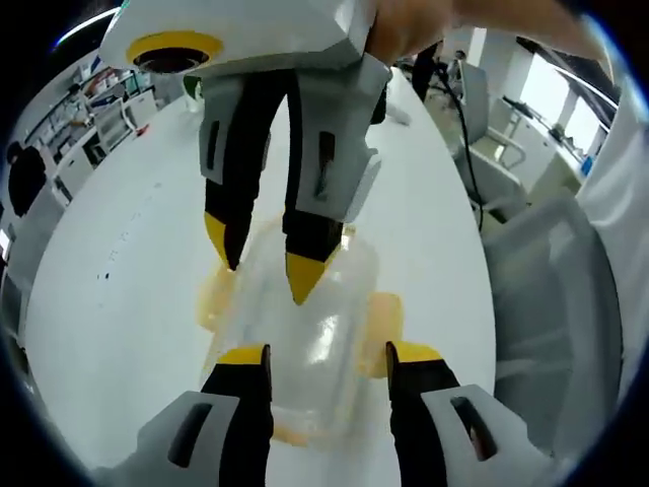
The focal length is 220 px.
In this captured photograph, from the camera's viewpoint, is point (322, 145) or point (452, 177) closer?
point (322, 145)

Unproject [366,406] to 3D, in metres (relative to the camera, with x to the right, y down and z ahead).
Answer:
(0.035, 0.158, 0.165)

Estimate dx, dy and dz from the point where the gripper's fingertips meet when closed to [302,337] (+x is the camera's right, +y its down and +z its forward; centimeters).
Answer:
(-2.5, 4.4, 7.8)

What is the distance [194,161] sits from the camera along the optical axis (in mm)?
362

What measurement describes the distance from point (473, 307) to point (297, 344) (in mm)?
220

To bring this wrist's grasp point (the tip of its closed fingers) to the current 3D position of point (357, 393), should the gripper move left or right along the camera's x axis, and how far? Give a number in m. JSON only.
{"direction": "right", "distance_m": 0.029}

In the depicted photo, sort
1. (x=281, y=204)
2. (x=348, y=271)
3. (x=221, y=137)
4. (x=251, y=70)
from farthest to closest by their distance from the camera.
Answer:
(x=281, y=204) → (x=348, y=271) → (x=221, y=137) → (x=251, y=70)

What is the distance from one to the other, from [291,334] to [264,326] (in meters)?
0.030

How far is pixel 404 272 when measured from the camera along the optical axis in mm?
251

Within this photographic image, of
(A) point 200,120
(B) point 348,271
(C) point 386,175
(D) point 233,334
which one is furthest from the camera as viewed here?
(A) point 200,120

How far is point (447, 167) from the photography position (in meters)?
0.392

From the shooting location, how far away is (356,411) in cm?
16.2

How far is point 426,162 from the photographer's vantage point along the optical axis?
39.2cm

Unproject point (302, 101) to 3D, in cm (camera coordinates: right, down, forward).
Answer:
(-1.0, -5.2, 6.7)

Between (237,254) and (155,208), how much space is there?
0.294 m

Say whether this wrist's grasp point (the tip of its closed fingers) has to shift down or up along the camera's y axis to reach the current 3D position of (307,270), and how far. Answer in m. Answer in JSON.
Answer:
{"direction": "up", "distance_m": 0.037}

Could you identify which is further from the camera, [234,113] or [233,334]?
[233,334]

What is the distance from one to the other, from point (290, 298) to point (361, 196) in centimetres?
16.9

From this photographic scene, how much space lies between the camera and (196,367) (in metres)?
0.169

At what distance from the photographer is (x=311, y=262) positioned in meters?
0.103

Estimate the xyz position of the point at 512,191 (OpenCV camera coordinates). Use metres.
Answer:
(0.703, -0.203, 0.590)

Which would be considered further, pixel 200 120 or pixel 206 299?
pixel 200 120

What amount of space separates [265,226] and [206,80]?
8.42 inches

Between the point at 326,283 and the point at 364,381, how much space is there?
115mm

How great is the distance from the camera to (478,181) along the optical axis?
0.696 meters

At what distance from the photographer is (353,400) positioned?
168 mm

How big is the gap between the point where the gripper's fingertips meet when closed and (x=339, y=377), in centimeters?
9.9
